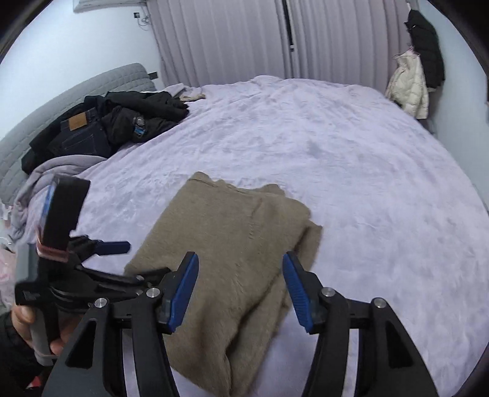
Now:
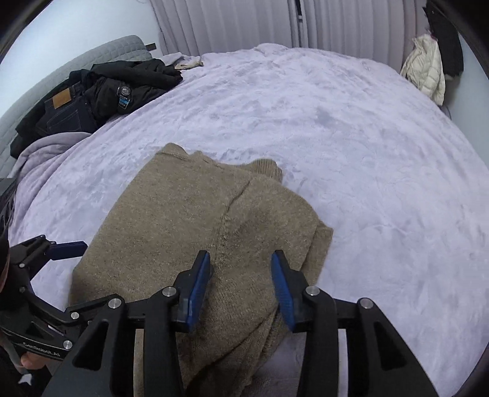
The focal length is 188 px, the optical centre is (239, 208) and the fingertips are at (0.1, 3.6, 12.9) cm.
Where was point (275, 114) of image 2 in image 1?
[276, 149]
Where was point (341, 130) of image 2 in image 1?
[326, 159]
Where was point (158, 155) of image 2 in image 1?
[191, 180]
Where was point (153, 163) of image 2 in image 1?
[188, 186]
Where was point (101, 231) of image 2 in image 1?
[152, 235]
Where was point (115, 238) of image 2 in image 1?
[168, 239]
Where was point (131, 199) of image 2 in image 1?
[177, 212]
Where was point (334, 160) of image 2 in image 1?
[322, 182]
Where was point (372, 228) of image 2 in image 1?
[350, 226]
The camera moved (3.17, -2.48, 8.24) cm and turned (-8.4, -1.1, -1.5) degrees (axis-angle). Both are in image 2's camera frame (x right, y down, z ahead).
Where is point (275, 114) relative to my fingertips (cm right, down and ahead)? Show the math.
Same point in image 1: (276, 149)
Lens distortion: too large to triangulate
Depth ≈ 29.6 cm
Right of the camera ≈ 6.2 cm
Down from the camera ≈ -16.4 cm
Offset = (right, down, depth) - fingertips = (6.2, -16.4, 29.6) - (0.1, 3.6, 12.9) = (6.1, -20.0, 16.7) cm
Would closing now pinch that exact spot? no
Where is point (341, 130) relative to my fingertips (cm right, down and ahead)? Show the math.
Same point in image 1: (326, 159)
Lens distortion: too large to triangulate
Depth ≈ 23.7 cm
Right of the camera ≈ 15.4 cm
Down from the camera ≈ -11.8 cm
Offset = (right, down, depth) - fingertips = (15.4, -11.8, 23.7) - (0.1, 3.6, 12.9) = (15.3, -15.4, 10.8) cm
Would closing now pinch that exact spot? no
